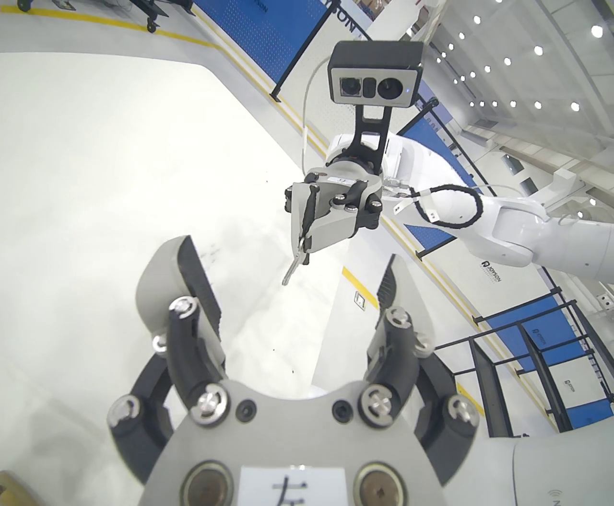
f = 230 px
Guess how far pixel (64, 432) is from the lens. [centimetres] ~14.6 centimetres
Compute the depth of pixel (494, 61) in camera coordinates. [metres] ~4.005 metres
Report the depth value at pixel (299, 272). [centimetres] ~41.9 centimetres
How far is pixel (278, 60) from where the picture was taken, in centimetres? ~267.7 centimetres
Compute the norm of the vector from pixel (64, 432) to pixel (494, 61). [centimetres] ~677.6 centimetres
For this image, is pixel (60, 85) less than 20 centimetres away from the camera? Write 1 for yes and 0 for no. 0
